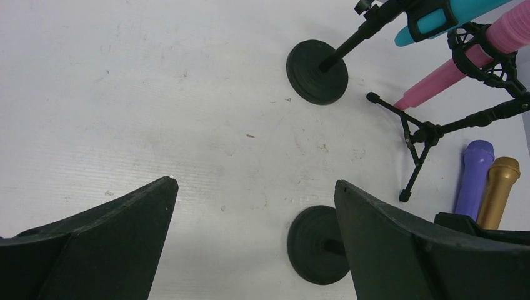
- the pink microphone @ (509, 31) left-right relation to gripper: right
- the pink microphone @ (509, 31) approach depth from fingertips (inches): 8.7
